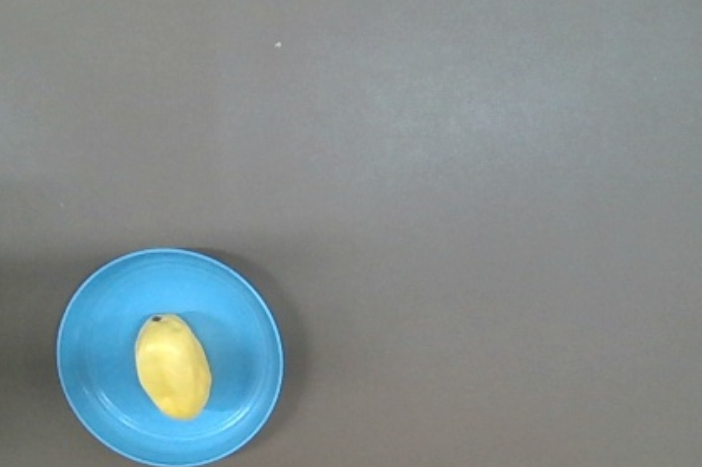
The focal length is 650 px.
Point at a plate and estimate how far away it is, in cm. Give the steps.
Location: (143, 285)
Edges: (57, 357), (282, 357)
Apparent size = 282 - 57 = 225 px
Actual size: about 19.6 cm
Distance = focal length * actual size / apparent size = 650 * 19.6 / 225 = 56.6 cm
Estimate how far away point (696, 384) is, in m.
0.572
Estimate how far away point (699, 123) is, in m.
0.534
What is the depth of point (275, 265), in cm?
56.3
